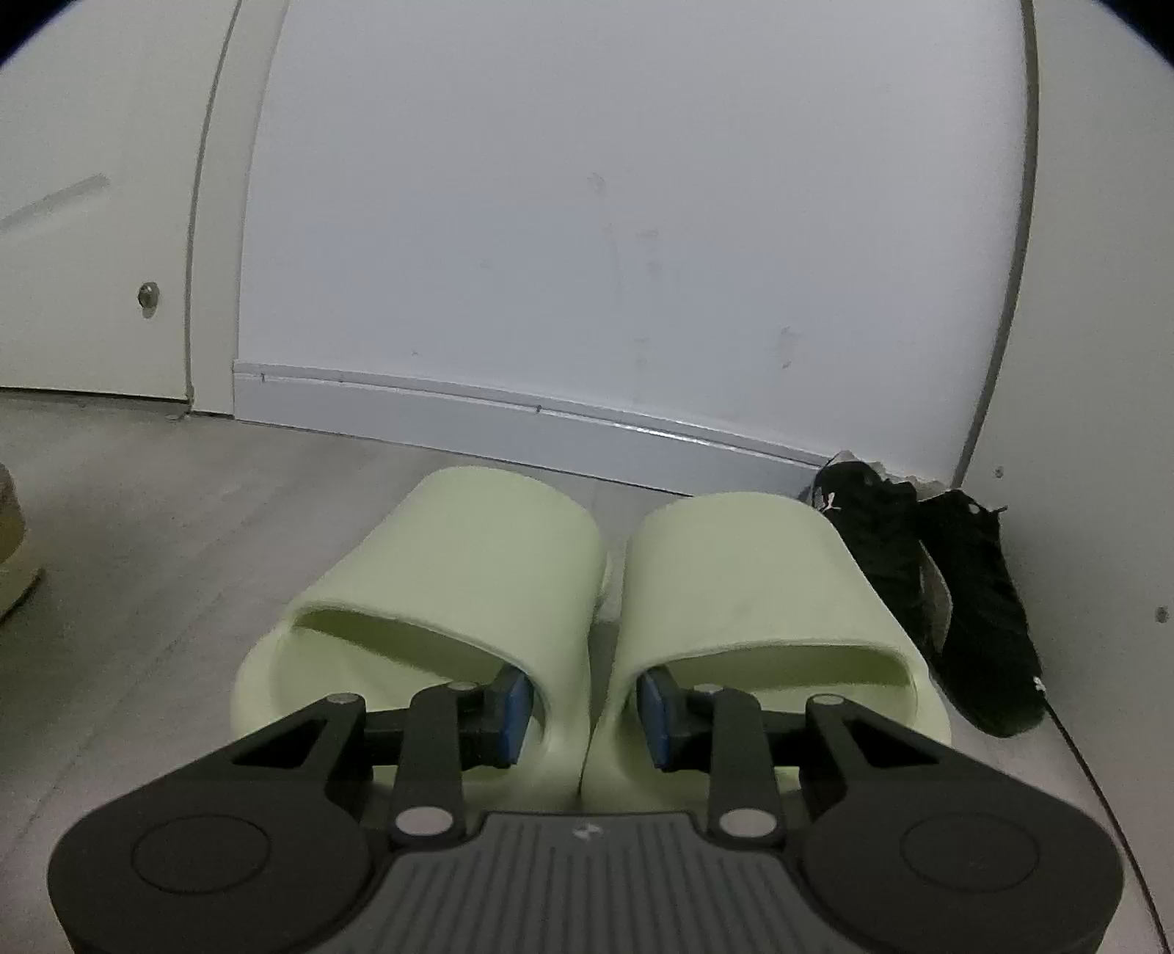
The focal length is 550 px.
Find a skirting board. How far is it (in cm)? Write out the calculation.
Location: (588, 442)
Endpoints: (520, 463), (530, 403)
Size in pixels = √((530 - 520)² + (463 - 403)²) = 61 px
True size ≈ 5.4 cm
Depth = focal length · true size / size in pixels = 550 · 5.4 / 61 = 48.7 cm
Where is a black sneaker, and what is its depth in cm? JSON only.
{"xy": [984, 660], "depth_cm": 24.3}
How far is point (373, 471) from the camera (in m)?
0.425
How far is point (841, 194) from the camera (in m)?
0.358
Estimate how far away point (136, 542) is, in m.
0.277
